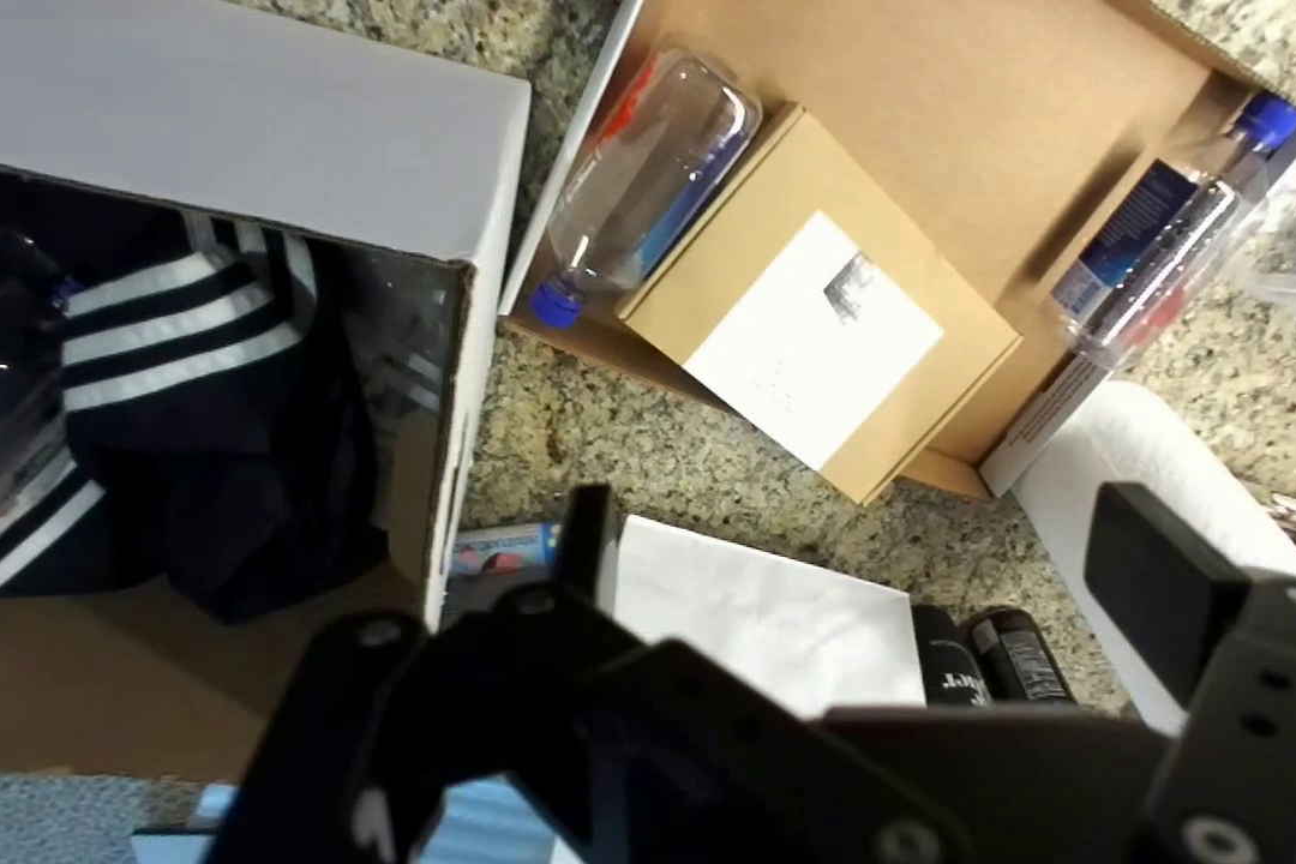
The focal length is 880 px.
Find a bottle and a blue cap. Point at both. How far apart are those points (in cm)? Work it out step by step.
Bottle: pixel (681, 127), depth ≈ 48.3 cm
Blue cap: pixel (1267, 121), depth ≈ 51.7 cm
Gap across the image ≈ 34.4 cm
Depth gap = 51.7 - 48.3 = 3.4 cm
Straight-line distance = sqrt(gap across the image^2 + depth gap^2) = sqrt(34.4^2 + 3.4^2) = 34.6 cm
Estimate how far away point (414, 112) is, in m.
0.401
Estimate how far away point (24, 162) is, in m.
0.270
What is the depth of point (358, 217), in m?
0.303
